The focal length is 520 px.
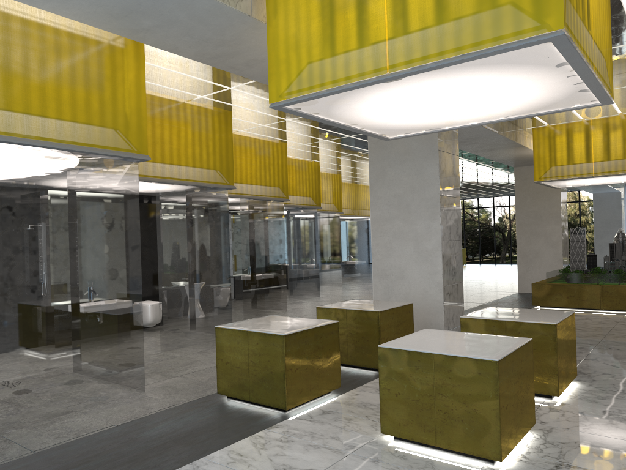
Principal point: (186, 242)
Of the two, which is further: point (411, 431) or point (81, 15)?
point (81, 15)

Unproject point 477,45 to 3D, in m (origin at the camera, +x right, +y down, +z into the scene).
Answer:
(2.75, -1.86, 4.91)

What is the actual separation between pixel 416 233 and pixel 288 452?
7597 millimetres

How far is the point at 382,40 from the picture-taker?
5.56m

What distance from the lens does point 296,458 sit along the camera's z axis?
584 centimetres

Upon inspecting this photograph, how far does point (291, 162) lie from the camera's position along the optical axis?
2128 centimetres

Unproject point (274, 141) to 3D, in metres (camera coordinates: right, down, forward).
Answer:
(3.03, -3.44, 17.76)

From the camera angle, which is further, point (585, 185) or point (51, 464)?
point (585, 185)

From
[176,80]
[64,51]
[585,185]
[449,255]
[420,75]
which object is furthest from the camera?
[585,185]

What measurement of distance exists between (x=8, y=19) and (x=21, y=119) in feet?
4.35

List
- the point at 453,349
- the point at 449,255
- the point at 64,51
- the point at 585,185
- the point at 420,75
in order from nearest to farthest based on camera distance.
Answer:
1. the point at 420,75
2. the point at 453,349
3. the point at 64,51
4. the point at 449,255
5. the point at 585,185

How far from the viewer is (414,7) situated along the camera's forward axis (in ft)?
17.4

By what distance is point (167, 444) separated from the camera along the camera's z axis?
20.9 feet

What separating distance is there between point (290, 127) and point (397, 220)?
5021 millimetres

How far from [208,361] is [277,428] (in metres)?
4.07

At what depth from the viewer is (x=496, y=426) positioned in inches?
212

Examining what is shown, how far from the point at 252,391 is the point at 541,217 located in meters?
20.0

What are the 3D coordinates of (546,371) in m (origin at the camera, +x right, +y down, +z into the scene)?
(5.23, 1.86, 7.59)

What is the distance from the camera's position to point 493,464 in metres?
5.53

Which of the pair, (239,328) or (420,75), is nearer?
(420,75)

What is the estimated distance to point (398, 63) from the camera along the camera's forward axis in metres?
5.44

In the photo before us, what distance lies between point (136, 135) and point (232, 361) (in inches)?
154

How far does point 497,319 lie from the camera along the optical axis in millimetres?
8024
